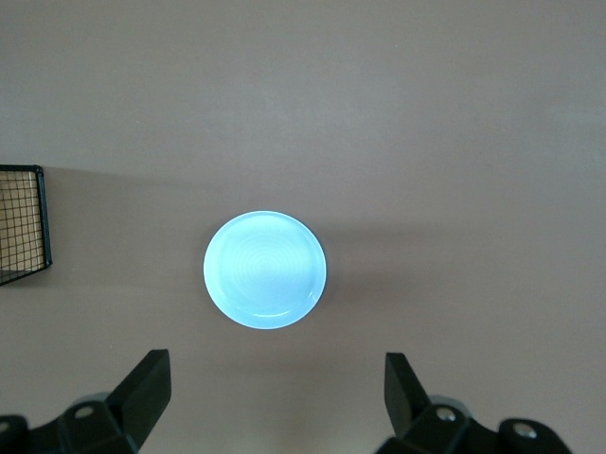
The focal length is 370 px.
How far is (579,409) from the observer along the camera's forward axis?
0.602m

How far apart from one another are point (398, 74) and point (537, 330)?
1.496ft

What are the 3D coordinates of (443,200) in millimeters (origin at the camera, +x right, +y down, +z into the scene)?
(207, -41, 549)

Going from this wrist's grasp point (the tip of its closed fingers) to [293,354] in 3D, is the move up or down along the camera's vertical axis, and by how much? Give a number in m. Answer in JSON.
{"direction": "down", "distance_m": 0.144}

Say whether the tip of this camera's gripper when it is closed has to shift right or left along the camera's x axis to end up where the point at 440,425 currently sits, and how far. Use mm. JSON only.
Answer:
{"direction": "right", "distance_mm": 48}

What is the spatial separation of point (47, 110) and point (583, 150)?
79.2 centimetres

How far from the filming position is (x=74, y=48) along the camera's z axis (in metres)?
0.520

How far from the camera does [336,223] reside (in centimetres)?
55.8

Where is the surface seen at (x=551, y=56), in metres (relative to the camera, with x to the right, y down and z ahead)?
(0.348, -0.244, 0.514)

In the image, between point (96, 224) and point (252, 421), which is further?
point (252, 421)

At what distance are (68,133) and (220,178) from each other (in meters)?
0.234

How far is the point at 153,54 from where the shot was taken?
0.520 m

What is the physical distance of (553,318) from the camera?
577mm

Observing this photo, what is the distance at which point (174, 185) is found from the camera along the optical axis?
55.1 centimetres

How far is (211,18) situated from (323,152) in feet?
0.803

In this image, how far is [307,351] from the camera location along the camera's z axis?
59.2 cm

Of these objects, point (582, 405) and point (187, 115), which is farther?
point (582, 405)

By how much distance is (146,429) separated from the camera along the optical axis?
0.126m

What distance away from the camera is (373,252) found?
1.849ft

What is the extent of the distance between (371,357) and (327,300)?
12.2cm

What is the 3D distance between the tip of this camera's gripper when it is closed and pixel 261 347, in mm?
452

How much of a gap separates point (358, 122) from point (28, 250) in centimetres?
52.1

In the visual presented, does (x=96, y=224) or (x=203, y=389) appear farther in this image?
(x=203, y=389)

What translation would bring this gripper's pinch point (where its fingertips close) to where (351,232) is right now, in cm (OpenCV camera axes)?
(8.1, -5.4, 39.6)

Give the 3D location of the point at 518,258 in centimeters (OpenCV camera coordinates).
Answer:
(32.9, 4.7, 56.2)
